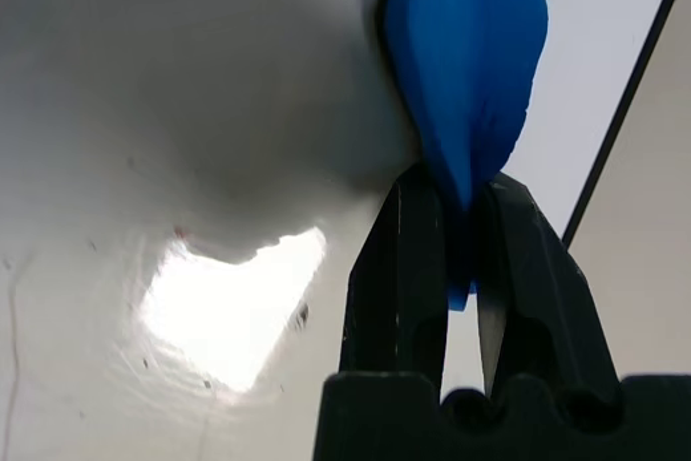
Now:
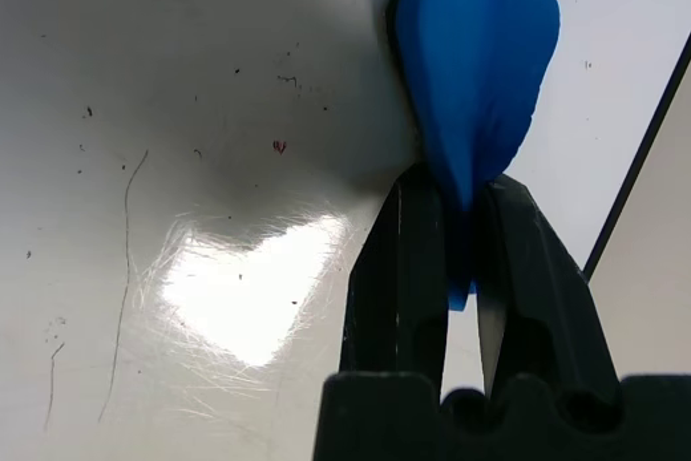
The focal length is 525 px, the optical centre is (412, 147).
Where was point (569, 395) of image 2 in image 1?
on the gripper
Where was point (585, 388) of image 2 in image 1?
on the gripper
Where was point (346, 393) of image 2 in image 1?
on the gripper
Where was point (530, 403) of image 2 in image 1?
on the gripper
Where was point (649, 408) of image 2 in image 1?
on the gripper
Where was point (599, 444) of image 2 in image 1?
on the gripper
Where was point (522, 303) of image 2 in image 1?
on the gripper
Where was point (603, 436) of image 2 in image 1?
on the gripper
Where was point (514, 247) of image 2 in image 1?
on the gripper
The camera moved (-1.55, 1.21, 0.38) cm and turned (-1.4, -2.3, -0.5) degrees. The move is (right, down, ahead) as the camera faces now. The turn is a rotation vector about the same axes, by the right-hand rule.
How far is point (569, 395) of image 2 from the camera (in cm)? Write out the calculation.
Match in image 1: it moves with the camera, so can't triangulate
Estimated depth ~ 6.4 cm
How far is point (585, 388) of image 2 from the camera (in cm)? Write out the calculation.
Match in image 1: it moves with the camera, so can't triangulate
Estimated depth ~ 6.5 cm
